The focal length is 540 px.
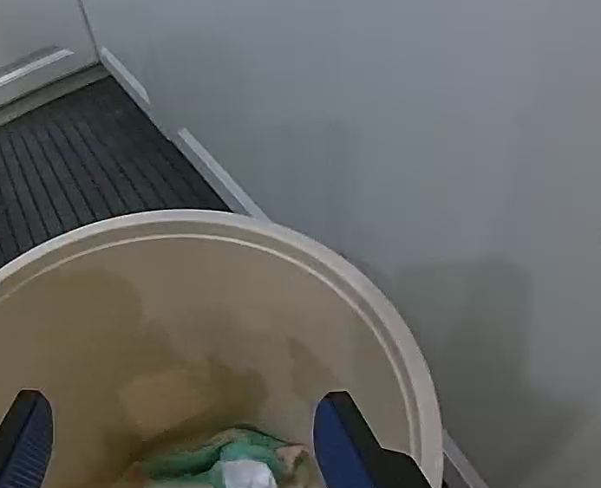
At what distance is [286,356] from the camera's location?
13.68 inches

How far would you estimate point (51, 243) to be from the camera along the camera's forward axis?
11.30 inches

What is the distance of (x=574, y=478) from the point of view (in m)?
0.344

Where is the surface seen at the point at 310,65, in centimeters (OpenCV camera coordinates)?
(1.4, -15.2, 44.5)

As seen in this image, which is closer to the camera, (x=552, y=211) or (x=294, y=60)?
(x=552, y=211)

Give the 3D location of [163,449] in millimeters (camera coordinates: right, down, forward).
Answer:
(-111, 175, 419)

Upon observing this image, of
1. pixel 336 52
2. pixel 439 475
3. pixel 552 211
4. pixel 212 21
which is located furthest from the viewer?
pixel 212 21

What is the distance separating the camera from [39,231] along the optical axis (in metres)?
0.931

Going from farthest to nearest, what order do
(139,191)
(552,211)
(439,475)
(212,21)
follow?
(139,191) > (212,21) > (552,211) > (439,475)

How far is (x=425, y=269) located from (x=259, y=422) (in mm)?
184

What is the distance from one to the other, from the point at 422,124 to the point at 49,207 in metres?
0.842

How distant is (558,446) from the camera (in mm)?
353

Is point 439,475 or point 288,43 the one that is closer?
point 439,475

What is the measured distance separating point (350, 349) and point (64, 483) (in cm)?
24.2

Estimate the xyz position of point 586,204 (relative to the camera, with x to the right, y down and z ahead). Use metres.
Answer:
(0.157, -0.022, 0.260)

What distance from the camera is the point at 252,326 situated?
1.124ft

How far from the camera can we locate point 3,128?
3.729 ft

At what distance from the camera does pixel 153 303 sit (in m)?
0.334

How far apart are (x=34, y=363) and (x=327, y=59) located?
0.316 m

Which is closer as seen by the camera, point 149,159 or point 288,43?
point 288,43

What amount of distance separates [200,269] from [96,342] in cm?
9.0

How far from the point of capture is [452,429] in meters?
0.501

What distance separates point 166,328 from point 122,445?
125mm
